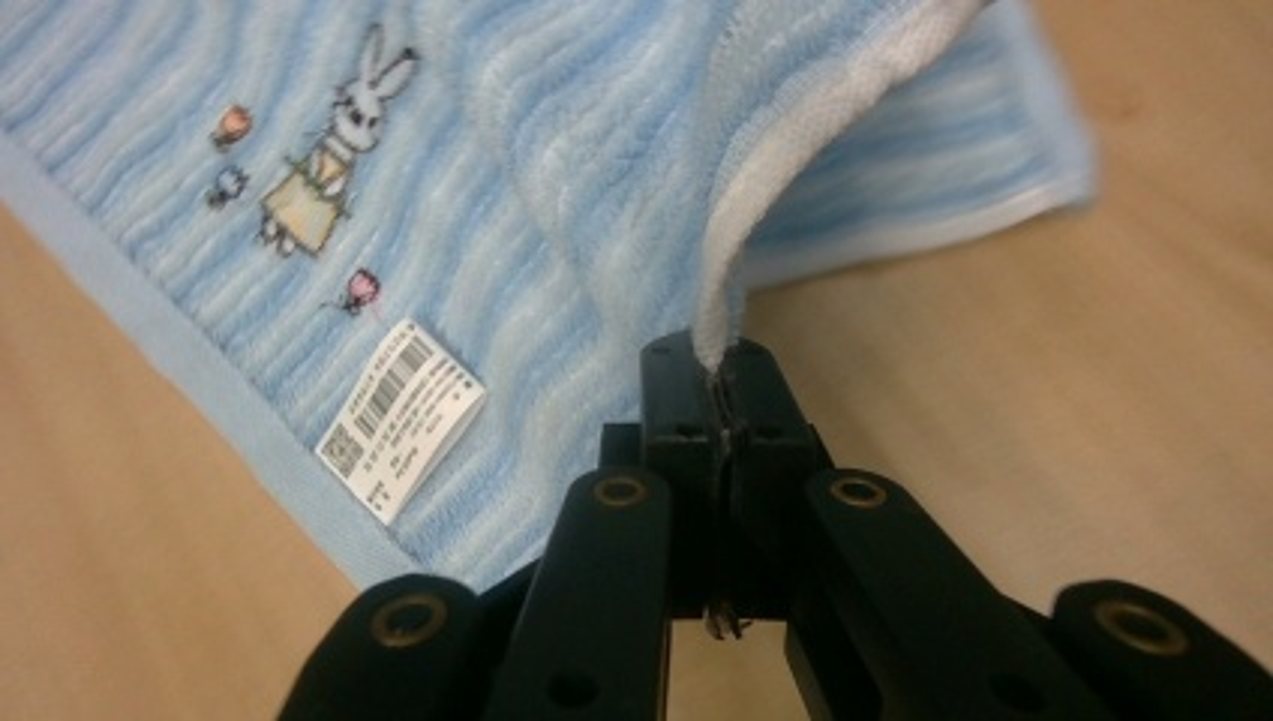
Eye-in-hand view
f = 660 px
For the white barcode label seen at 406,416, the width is 3.9 cm.
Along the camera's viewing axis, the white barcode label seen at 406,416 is 15.9 cm out.
